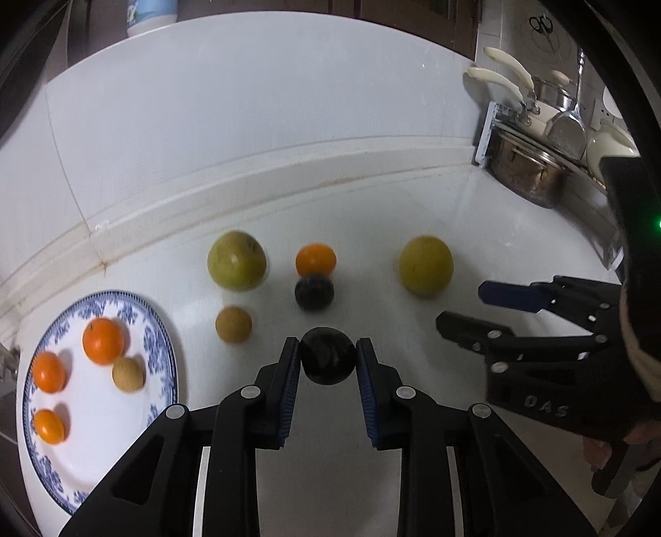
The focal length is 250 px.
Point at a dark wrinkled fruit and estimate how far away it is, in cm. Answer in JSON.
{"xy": [326, 353], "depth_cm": 10.9}
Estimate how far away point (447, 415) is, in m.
0.07
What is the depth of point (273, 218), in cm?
28.2
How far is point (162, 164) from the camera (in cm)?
21.6
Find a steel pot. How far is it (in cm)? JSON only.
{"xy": [531, 172], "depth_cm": 34.5}
